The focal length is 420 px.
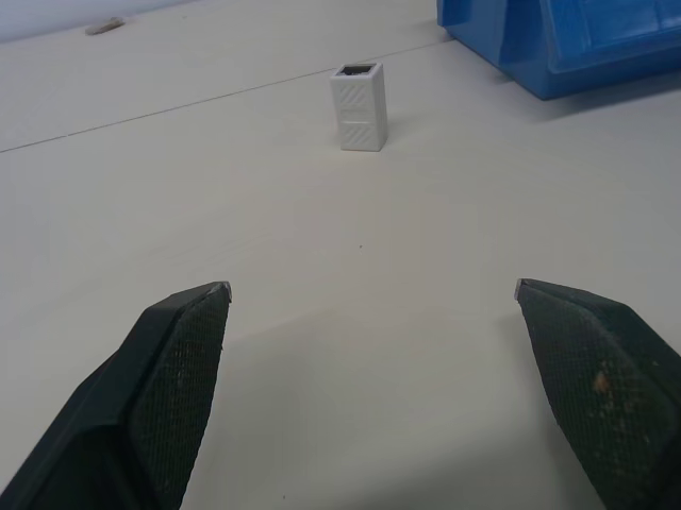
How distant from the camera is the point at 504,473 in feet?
0.280

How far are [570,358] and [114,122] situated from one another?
11.20 inches

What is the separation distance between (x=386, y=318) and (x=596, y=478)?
61 mm

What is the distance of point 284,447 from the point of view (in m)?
0.092

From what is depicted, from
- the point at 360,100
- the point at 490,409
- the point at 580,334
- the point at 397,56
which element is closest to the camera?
the point at 580,334

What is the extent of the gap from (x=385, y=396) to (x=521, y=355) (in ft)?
0.118

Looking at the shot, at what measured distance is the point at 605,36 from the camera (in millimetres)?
164

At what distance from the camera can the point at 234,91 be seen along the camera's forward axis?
272 mm

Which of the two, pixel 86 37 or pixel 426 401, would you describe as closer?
pixel 426 401

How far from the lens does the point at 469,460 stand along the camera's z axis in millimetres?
88

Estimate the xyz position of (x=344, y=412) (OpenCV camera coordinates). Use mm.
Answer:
(1, 37, 99)

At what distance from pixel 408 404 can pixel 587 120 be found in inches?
6.21

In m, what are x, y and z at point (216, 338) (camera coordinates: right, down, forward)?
(-0.027, 0.018, 0.091)

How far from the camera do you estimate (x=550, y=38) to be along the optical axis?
0.164 meters

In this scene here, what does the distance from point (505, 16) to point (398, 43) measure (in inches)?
4.63

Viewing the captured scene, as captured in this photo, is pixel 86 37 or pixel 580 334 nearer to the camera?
pixel 580 334

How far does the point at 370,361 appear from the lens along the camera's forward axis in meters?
0.109

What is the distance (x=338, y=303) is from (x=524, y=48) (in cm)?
16.0

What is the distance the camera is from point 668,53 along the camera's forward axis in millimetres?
189

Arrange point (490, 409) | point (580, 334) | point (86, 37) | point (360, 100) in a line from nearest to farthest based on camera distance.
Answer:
point (580, 334) → point (490, 409) → point (360, 100) → point (86, 37)

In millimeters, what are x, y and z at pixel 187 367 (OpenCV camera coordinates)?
(-27, 20, 74)

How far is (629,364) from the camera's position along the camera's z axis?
0.063m
